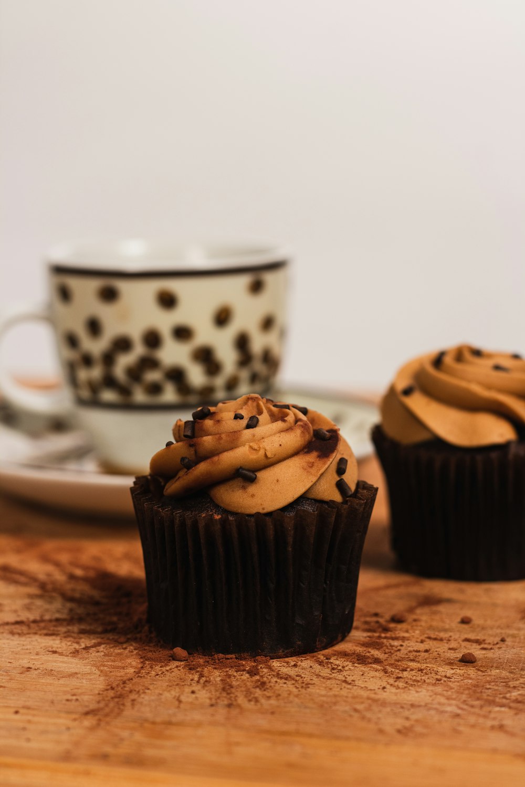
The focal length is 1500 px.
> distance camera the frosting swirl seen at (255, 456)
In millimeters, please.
412 mm.
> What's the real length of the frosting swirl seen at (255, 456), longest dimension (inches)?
2.2 in.
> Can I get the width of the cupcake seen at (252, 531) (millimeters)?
71 mm.
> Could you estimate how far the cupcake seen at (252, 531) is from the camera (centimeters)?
40.9 cm.
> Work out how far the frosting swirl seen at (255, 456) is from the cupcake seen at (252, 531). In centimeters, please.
2.0 cm.
